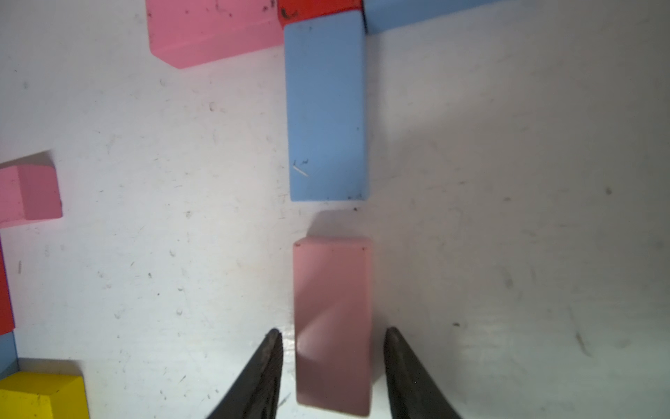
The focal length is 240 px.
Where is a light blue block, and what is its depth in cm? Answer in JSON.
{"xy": [324, 42], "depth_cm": 8.3}
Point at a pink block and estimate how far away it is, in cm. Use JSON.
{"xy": [331, 377], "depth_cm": 8.2}
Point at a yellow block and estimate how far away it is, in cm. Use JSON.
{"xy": [61, 405], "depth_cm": 13.2}
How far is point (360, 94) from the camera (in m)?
0.081
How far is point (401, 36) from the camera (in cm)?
9.0
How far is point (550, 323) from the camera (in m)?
0.084
